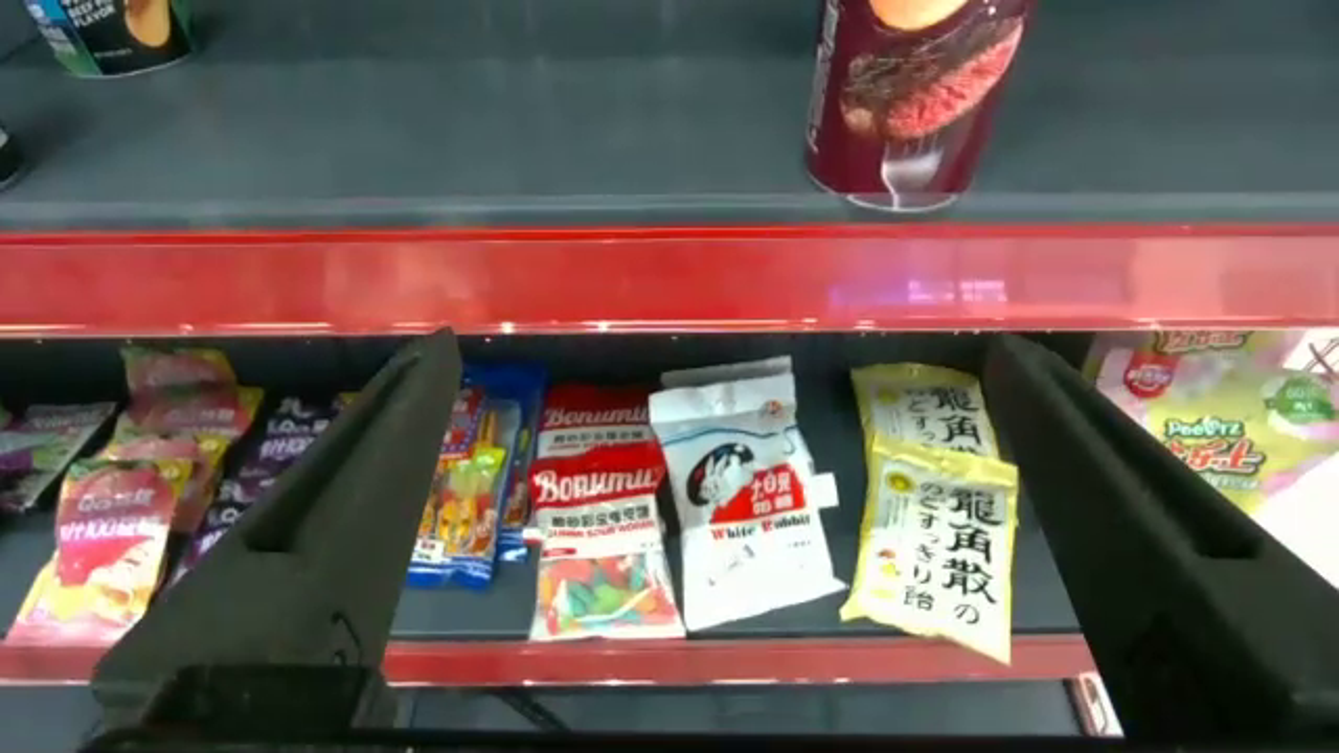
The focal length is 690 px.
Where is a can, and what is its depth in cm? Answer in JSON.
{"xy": [913, 53], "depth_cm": 21.5}
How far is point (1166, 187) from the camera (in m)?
0.26
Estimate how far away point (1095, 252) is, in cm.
25.2
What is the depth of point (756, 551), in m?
0.59
